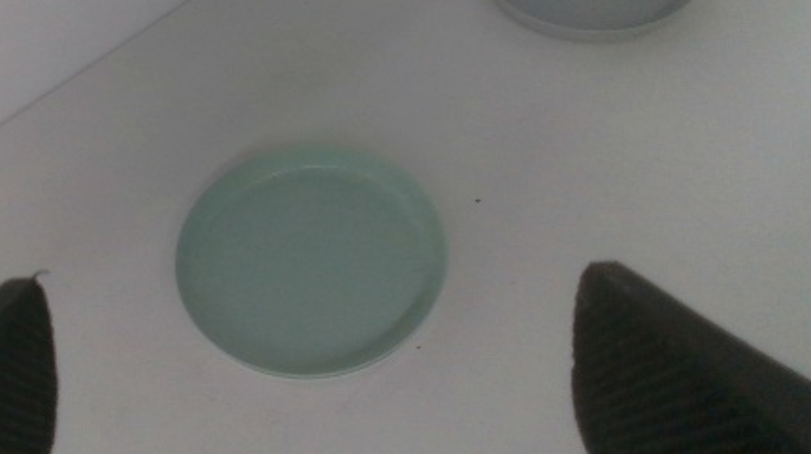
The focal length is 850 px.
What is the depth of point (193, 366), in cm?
56.5
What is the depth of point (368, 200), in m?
0.629
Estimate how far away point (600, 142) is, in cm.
63.4
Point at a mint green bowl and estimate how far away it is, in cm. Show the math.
Position in the image: (312, 253)
Endpoints: (178, 260), (446, 260)
Size in the image = 446 - 178 = 268 px
Actual size: about 18.7 cm
Distance from the camera = focal length * actual size / size in the image = 850 * 18.7 / 268 = 59.3 cm
